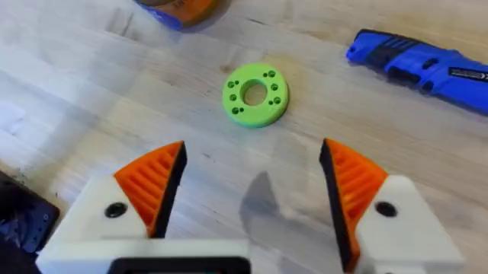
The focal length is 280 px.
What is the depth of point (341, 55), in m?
0.377
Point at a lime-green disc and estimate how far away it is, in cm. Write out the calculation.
Position in the image: (255, 116)
Endpoints: (223, 95), (288, 95)
Apparent span = 288 - 223 = 65 px
Actual span ≈ 8.9 cm
Depth = focal length · actual span / apparent span = 280 · 8.9 / 65 = 38.3 cm
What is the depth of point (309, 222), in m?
0.344
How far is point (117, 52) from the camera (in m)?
0.464
